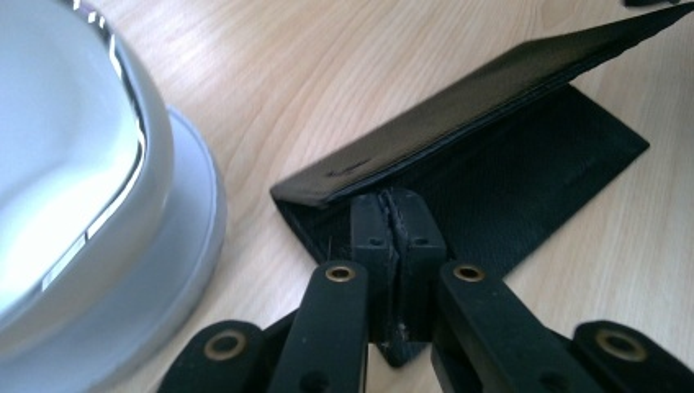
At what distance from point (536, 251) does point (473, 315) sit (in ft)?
0.458

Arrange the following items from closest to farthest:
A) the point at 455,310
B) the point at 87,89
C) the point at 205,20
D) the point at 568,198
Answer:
1. the point at 455,310
2. the point at 87,89
3. the point at 568,198
4. the point at 205,20

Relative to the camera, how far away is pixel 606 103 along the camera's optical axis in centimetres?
22.6

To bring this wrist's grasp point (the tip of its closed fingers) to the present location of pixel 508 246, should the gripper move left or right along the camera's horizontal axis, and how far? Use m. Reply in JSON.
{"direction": "right", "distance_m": 0.071}

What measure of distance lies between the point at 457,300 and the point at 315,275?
0.028 m

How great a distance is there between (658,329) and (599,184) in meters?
0.075

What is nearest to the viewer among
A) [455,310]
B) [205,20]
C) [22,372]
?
[455,310]

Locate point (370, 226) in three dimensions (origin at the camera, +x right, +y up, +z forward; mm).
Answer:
(6, -7, 86)

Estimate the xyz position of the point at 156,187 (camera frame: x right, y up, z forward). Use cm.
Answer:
(-6.5, 0.3, 12.0)

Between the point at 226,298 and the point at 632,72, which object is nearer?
the point at 226,298

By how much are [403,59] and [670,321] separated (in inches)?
8.02

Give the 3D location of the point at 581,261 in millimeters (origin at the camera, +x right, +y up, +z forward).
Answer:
(117, -32, 176)

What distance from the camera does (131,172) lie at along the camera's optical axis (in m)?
0.113

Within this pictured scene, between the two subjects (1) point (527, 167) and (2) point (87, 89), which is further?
(1) point (527, 167)

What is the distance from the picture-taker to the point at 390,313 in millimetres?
80

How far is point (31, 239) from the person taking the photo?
0.158 metres

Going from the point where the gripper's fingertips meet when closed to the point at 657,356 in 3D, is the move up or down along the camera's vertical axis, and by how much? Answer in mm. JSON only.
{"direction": "down", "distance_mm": 17}

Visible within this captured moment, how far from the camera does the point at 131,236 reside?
0.114 m

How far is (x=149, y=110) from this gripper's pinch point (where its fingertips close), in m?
0.085

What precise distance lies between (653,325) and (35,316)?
23.9 centimetres

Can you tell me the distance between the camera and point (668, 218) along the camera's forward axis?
189 mm

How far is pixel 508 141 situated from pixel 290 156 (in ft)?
0.414

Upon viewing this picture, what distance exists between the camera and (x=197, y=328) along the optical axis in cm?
15.8

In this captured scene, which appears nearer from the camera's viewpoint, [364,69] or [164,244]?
[164,244]

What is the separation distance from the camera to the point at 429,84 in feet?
0.761

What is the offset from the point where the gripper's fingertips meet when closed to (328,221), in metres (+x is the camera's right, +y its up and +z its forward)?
(-0.019, -0.005, 0.063)

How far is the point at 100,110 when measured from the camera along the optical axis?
0.168 m
